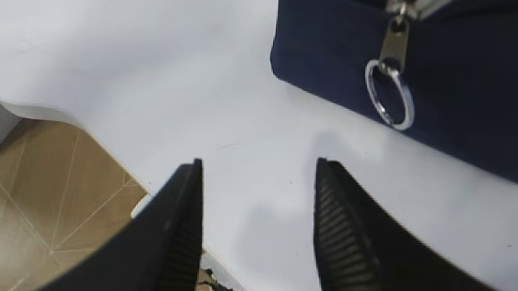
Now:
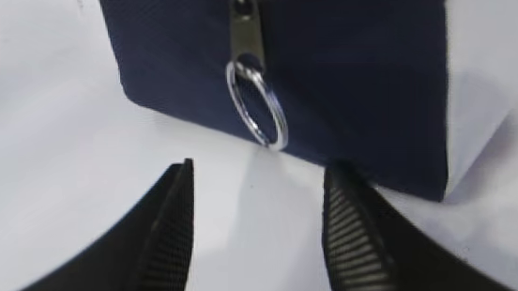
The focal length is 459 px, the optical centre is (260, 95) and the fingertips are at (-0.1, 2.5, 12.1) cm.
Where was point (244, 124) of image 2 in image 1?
[373, 106]
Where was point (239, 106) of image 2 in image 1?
[371, 92]
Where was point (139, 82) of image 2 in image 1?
[286, 61]
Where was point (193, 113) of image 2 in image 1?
[324, 90]
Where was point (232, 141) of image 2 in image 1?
[351, 115]
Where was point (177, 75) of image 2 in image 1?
[320, 63]
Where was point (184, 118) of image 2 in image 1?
[313, 93]
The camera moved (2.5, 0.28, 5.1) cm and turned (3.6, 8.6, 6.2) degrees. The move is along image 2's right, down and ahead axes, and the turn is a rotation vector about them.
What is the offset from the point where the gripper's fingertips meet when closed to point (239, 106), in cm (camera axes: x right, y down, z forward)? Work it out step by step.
Same point in image 1: (371, 92)
Lens distortion: small
With the camera's turn undone = (371, 92) rotated by (-3.6, -8.6, -6.2) degrees = (301, 113)
Disparity in x = 301 − 239 = 62 px
Pixels from centre = 301 − 260 = 41 px
Depth = (focal length × move right − pixels from centre × move ahead) ÷ disparity = (459 × 2.5 − 41 × 5.1) ÷ 62 = (1147.5 − 209.1) ÷ 62 = 938.4 ÷ 62 = 15.1 cm
Right of the camera = (x − centre x) × depth ÷ focal length = (239 − 260) × 15.1 ÷ 459 = -0.7 cm
Down from the camera = (y − centre y) × depth ÷ focal length = (106 − 95) × 15.1 ÷ 459 = 0.4 cm
From the fingertips = (right, down, depth) − fingertips = (-0.7, 0.4, 15.1) − (-0.1, 2.5, 12.1) = (-0.6, -2.1, 3.0) cm
Would the fingertips close on that exact spot? no
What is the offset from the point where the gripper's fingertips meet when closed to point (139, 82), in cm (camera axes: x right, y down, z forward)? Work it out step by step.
Same point in image 1: (286, 61)
Lens distortion: small
With the camera's turn undone = (286, 61) rotated by (-3.6, -8.6, -6.2) degrees = (215, 91)
Disparity in x = 215 − 139 = 76 px
Pixels from centre = 215 − 260 = -45 px
Depth = (focal length × move right − pixels from centre × move ahead) ÷ disparity = (459 × 2.5 − (-45) × 5.1) ÷ 76 = (1147.5 − (-229.5)) ÷ 76 = 1377 ÷ 76 = 18.1 cm
Right of the camera = (x − centre x) × depth ÷ focal length = (139 − 260) × 18.1 ÷ 459 = -4.8 cm
Down from the camera = (y − centre y) × depth ÷ focal length = (82 − 95) × 18.1 ÷ 459 = -0.5 cm
From the fingertips = (right, down, depth) − fingertips = (-4.8, -0.5, 18.1) − (-0.1, 2.5, 12.1) = (-4.7, -3.0, 6.0) cm
Would the fingertips close on that exact spot? no
